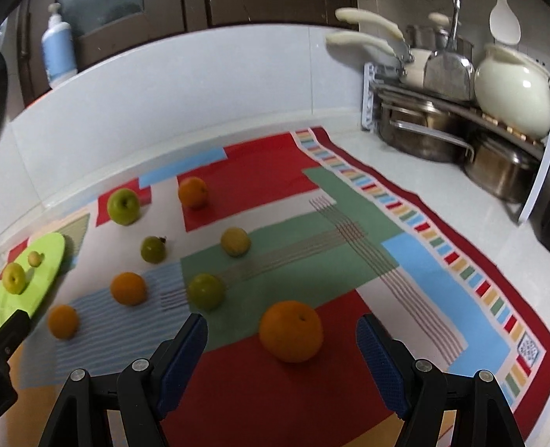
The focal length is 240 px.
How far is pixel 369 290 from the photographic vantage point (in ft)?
0.605

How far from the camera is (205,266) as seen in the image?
223 mm

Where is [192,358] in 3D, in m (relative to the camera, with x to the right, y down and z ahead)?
(-0.035, 0.056, 0.085)

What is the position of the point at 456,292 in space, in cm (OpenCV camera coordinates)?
(16.6, 5.8, 16.7)

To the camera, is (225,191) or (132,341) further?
(225,191)

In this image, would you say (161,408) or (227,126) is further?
(227,126)

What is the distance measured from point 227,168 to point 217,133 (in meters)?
0.093

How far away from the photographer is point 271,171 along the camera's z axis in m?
0.353

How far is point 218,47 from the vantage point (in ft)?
1.067

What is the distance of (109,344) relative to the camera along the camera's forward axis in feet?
0.510

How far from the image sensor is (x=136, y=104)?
0.324 metres

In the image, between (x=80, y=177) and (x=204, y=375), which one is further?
(x=80, y=177)

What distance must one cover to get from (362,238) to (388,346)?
0.544ft

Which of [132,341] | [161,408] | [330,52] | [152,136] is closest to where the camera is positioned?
[161,408]

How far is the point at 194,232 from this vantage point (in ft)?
0.868

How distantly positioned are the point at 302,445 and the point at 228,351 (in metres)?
0.085

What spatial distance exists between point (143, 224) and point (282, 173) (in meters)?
0.208

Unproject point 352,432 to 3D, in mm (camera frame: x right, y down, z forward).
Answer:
(47, 125, 99)

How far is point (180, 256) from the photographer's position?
0.236 metres

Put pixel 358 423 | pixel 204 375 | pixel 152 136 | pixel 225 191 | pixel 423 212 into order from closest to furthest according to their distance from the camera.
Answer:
1. pixel 358 423
2. pixel 204 375
3. pixel 423 212
4. pixel 225 191
5. pixel 152 136

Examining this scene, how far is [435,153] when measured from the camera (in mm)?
372

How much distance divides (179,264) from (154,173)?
0.743 ft

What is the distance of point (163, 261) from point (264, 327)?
146mm
